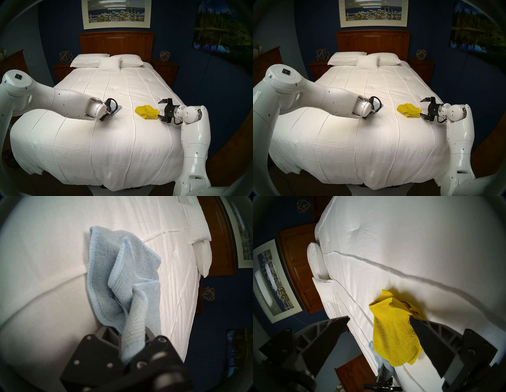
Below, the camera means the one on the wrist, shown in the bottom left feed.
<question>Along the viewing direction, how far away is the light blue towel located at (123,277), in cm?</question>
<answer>It's about 9.5 cm away.</answer>
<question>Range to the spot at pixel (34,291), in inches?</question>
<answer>Somewhere near 1.9 in.</answer>
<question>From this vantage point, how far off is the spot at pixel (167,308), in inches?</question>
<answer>Roughly 9.3 in.</answer>
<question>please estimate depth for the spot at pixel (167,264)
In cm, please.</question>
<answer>Looks like 26.3 cm.</answer>
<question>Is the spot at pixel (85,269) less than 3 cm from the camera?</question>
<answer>no</answer>
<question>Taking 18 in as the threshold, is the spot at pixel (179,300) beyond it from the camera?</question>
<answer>no</answer>
